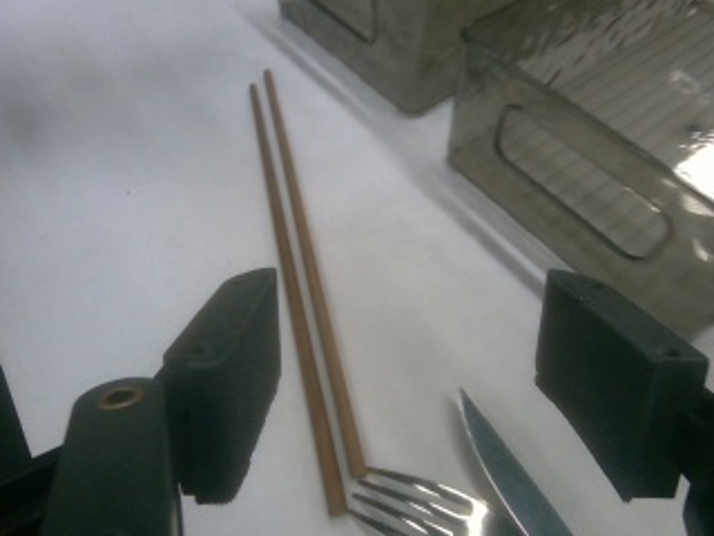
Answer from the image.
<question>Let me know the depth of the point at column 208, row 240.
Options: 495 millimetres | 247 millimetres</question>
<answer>247 millimetres</answer>
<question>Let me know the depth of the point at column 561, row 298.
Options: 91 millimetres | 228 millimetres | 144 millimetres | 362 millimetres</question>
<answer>91 millimetres</answer>
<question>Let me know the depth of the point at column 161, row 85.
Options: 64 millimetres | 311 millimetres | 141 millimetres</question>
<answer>311 millimetres</answer>
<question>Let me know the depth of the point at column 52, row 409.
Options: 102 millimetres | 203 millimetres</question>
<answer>203 millimetres</answer>
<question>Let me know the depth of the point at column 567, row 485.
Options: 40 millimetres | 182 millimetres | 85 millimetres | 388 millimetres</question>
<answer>182 millimetres</answer>
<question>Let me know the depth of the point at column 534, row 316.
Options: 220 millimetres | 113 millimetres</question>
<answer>220 millimetres</answer>
